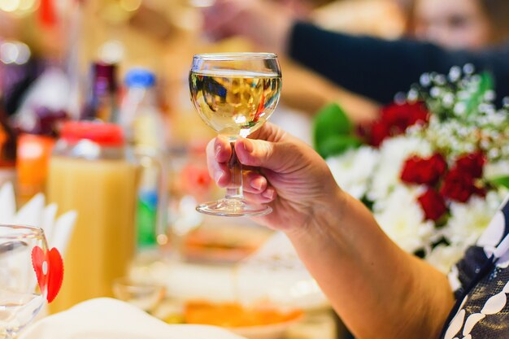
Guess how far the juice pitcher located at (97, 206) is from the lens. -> About 4.2 ft
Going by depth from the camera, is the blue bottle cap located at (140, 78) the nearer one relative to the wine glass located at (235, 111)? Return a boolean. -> False
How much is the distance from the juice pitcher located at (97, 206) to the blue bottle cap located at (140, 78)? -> About 1.5 ft
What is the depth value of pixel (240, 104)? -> About 3.0 ft
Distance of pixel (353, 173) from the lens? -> About 4.3 ft
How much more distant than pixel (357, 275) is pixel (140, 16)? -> About 4.1 ft
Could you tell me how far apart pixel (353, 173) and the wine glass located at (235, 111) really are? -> About 1.4 ft
